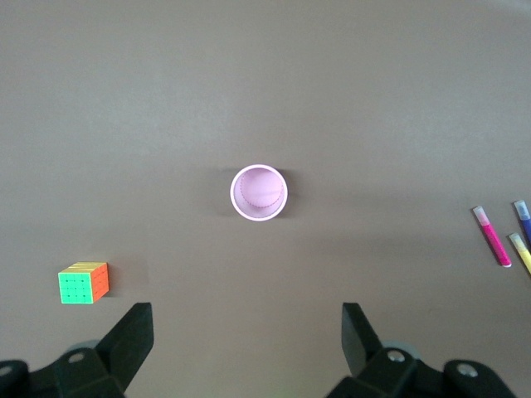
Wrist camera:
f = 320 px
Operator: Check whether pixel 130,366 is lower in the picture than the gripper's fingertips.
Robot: yes
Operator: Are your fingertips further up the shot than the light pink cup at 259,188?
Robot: no
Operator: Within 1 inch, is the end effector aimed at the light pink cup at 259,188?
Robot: no
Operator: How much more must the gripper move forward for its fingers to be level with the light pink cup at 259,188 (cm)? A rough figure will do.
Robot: 44 centimetres
